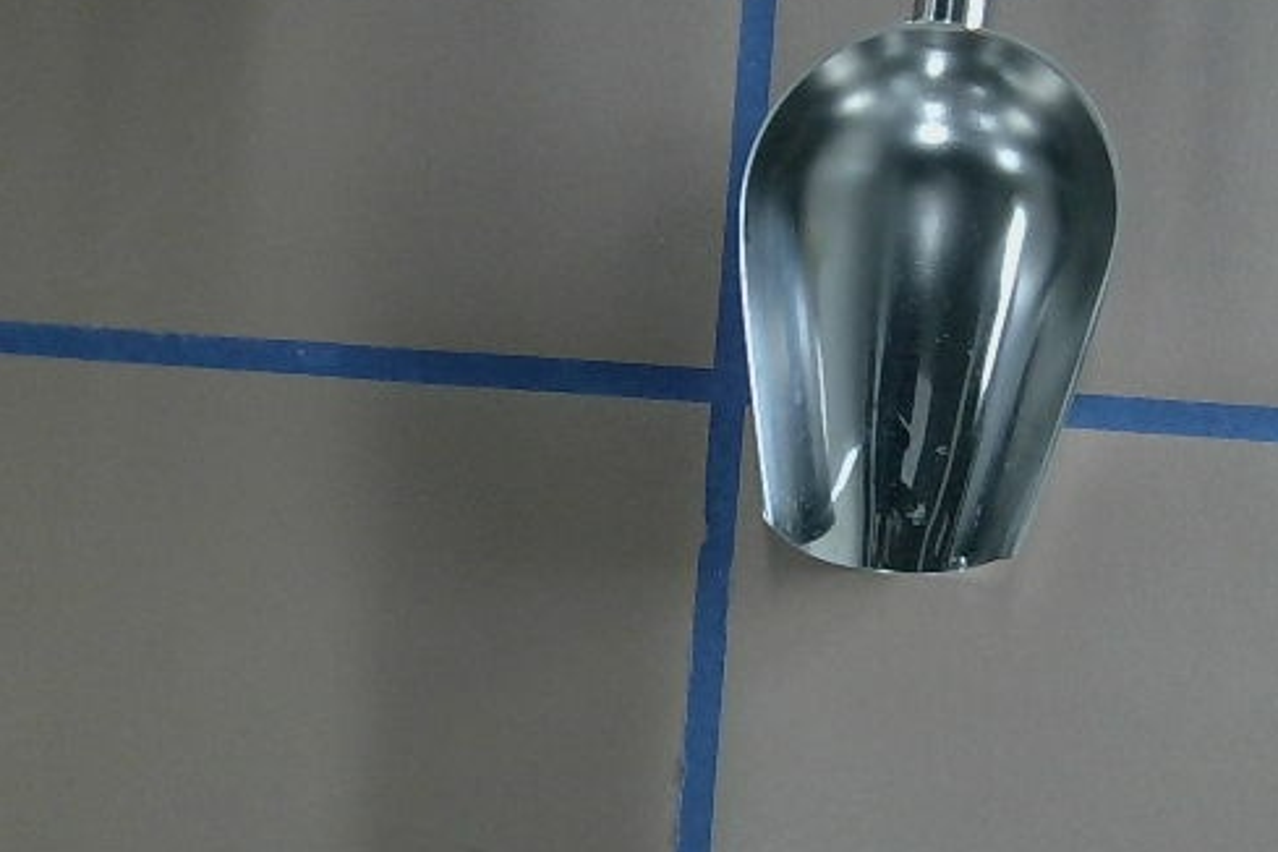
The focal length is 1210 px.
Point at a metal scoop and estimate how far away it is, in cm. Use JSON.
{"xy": [931, 176], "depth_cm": 30.9}
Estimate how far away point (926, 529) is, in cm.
32.7
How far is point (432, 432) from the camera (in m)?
0.356
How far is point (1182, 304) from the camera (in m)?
0.349
